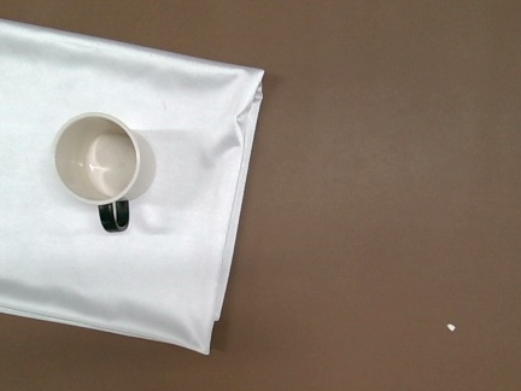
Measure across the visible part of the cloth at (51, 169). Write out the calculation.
Physical size ≈ 34.5 cm
Edges: (23, 315), (77, 35)
Size in the image = √((77 − 23)² + (315 − 35)²) = 285 px
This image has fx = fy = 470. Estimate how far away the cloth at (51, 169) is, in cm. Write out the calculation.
Depth = focal length × physical size ÷ size in the image = 470 × 34.5 ÷ 285 = 56.9 cm
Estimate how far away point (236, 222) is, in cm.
57.2
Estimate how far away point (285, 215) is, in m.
0.574
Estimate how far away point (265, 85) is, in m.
0.558
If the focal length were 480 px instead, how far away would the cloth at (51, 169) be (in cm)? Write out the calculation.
Depth = focal length × physical size ÷ size in the image = 480 × 34.5 ÷ 285 = 58.1 cm
